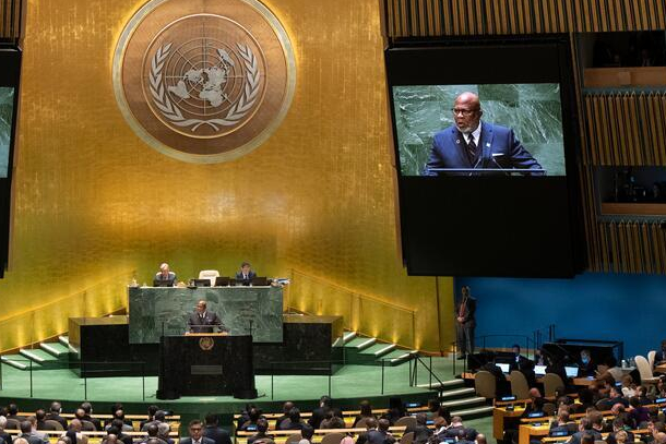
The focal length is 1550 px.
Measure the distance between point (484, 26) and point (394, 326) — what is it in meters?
6.33

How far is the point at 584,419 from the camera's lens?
64.6 ft

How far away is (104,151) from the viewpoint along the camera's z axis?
27792 mm

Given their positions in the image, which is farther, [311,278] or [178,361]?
[311,278]

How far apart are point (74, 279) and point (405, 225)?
6770 millimetres

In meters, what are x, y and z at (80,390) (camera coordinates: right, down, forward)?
(-4.02, 2.68, 24.41)

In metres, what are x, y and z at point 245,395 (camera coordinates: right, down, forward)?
(-1.33, 2.64, 23.52)

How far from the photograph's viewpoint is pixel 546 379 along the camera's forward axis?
78.9ft

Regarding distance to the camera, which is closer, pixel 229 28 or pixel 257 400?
pixel 257 400

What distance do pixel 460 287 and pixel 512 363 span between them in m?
4.12

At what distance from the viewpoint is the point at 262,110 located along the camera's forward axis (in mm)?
28109

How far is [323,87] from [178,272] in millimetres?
4310

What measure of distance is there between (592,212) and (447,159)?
2.93 metres

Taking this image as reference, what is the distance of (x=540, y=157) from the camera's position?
78.0ft

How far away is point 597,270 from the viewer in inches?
1006

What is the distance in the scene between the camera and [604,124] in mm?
24721

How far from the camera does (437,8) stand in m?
24.2

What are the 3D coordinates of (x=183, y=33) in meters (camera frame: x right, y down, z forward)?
(-2.67, -3.39, 27.68)

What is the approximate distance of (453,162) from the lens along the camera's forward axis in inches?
943

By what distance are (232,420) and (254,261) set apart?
586 centimetres

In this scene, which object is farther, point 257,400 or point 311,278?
point 311,278
